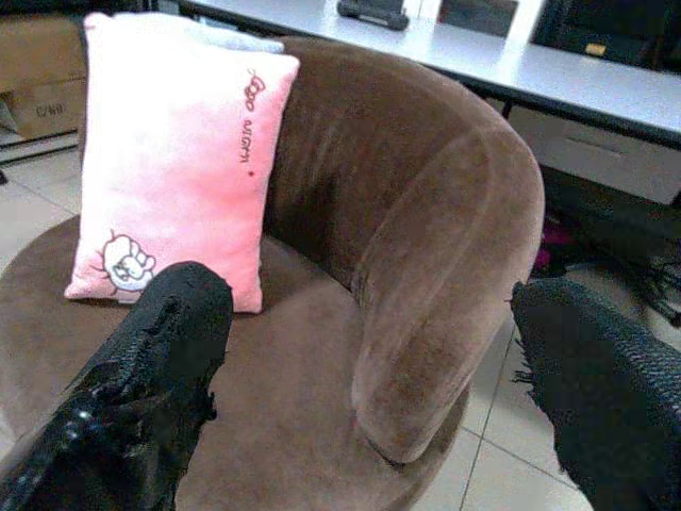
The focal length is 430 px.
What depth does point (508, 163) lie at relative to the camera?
569mm

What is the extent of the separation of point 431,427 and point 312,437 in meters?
0.156

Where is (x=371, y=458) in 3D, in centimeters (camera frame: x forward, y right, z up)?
(55.1, 4.1, -26.4)

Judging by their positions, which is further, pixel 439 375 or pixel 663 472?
pixel 439 375

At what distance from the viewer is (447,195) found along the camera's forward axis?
1.866ft

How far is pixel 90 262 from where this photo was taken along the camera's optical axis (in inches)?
23.48

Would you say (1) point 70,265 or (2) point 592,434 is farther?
(1) point 70,265

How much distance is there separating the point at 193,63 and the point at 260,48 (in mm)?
209

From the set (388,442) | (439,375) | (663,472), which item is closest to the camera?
(663,472)

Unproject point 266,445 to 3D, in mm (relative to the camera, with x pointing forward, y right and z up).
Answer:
(527, -89, -237)

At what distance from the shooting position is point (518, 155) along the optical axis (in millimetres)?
586

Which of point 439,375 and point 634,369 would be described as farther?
point 439,375

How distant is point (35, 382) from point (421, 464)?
513 millimetres

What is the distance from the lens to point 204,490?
48.4 centimetres

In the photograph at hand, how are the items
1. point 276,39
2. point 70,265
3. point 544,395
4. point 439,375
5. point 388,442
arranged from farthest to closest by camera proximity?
point 276,39
point 70,265
point 388,442
point 439,375
point 544,395

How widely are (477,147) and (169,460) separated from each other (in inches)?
23.45

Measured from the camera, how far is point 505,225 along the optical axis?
507 mm

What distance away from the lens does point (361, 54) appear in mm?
781

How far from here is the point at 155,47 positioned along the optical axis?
22.02 inches

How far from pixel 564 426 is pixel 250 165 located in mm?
560

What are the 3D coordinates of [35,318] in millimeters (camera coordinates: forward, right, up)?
(620, -435, -97)

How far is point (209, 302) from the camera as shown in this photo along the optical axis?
0.086 meters

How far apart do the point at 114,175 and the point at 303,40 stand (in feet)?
1.536
